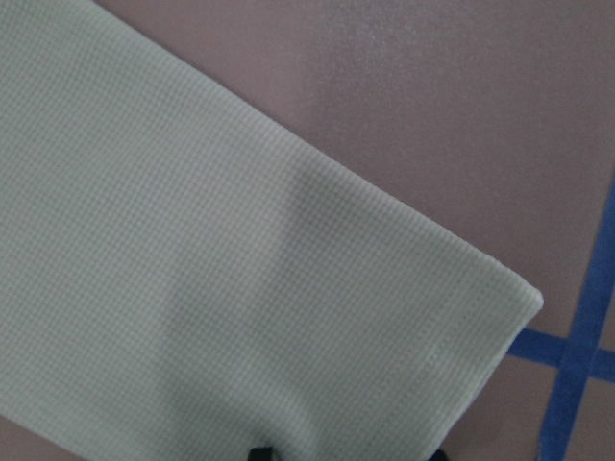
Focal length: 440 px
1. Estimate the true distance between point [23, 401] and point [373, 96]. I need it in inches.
6.2 inches.
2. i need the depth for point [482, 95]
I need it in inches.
5.8 inches.
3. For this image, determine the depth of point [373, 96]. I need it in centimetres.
14.7 centimetres.
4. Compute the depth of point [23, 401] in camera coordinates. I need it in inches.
5.9 inches.
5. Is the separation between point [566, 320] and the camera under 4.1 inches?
No.
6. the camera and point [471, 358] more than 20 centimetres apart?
No.
